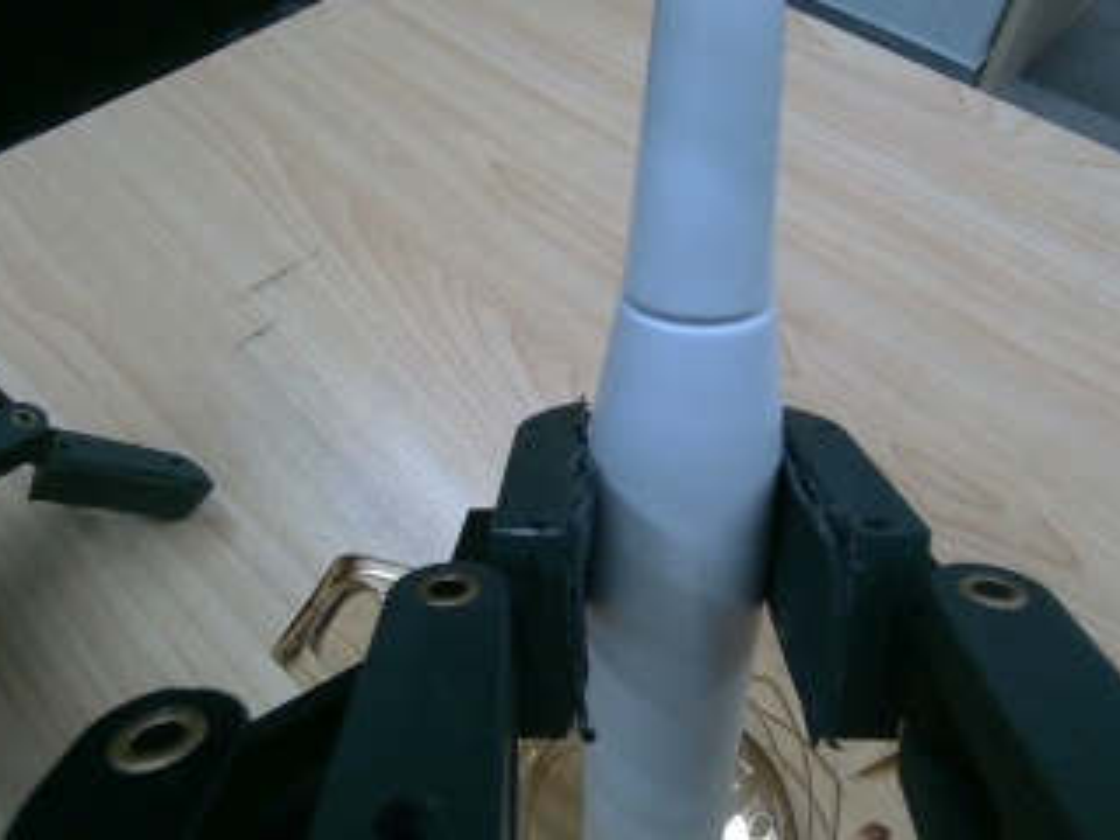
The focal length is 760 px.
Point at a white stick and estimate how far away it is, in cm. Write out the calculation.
Position in the image: (684, 442)
Endpoints: (596, 417), (778, 422)
Size in pixels = √((778 - 596)² + (422 - 417)²) = 182 px
True size ≈ 2.1 cm
Depth = focal length × true size / size in pixels = 760 × 2.1 / 182 = 8.8 cm
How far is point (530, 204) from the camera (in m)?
0.299
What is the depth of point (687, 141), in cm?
7.3
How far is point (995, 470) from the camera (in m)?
0.233
